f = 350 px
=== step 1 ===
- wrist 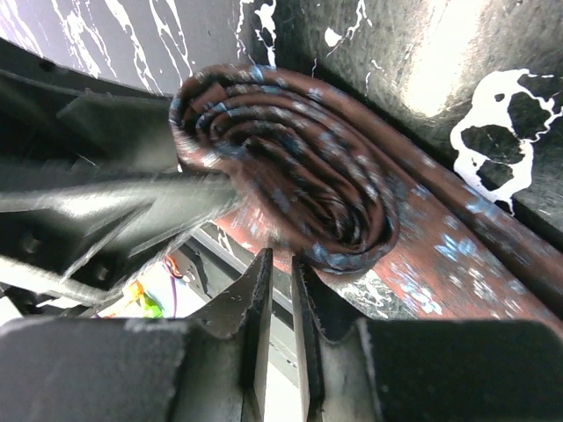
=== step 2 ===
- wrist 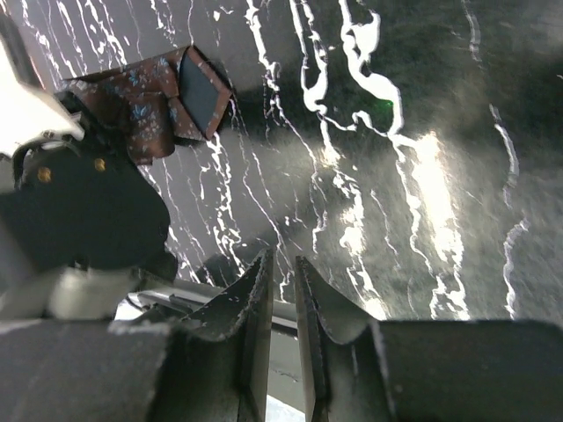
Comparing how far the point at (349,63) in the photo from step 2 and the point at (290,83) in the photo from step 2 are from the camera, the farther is the point at (290,83) in the photo from step 2.
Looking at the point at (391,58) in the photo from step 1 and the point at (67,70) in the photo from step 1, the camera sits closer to the point at (391,58) in the photo from step 1.
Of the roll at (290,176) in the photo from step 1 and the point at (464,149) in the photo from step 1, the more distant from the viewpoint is the roll at (290,176) in the photo from step 1.
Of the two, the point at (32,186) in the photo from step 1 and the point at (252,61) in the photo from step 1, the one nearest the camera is the point at (32,186) in the photo from step 1.
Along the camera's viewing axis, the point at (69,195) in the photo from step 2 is 120 millimeters out.
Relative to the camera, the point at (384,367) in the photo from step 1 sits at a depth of 36 millimeters.
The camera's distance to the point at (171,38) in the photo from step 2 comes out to 296 millimeters.
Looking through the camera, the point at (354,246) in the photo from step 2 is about 257 millimeters away.
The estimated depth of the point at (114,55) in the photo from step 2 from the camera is 369 millimeters.
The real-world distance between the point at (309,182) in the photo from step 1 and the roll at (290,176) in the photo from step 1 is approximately 8 millimeters.
